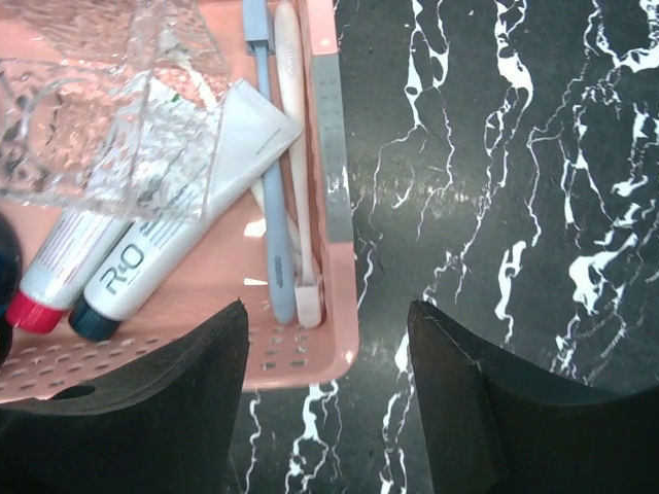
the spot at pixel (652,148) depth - 28 centimetres.
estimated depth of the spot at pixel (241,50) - 26 centimetres.
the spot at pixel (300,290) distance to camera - 26 centimetres.
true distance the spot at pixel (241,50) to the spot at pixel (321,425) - 24 centimetres.
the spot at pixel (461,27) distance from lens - 26 centimetres.
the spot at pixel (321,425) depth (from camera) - 30 centimetres.
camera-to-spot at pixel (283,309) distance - 26 centimetres.
